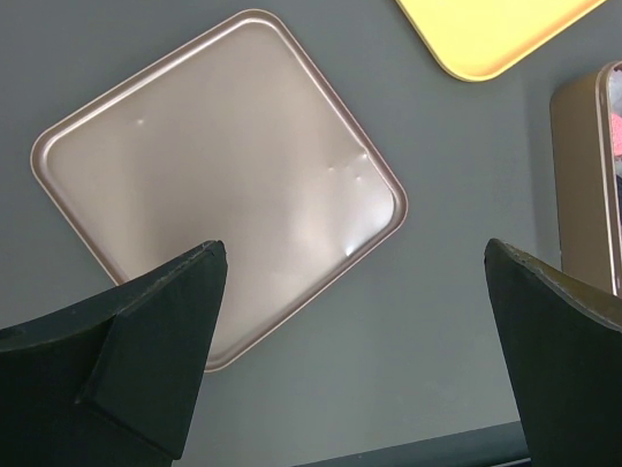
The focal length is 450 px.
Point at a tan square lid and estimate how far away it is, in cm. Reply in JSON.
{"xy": [207, 181], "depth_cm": 30.3}
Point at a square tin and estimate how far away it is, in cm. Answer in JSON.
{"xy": [578, 193], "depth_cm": 33.1}
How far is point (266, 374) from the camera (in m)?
0.302
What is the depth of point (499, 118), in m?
0.352
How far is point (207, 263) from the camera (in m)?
0.133
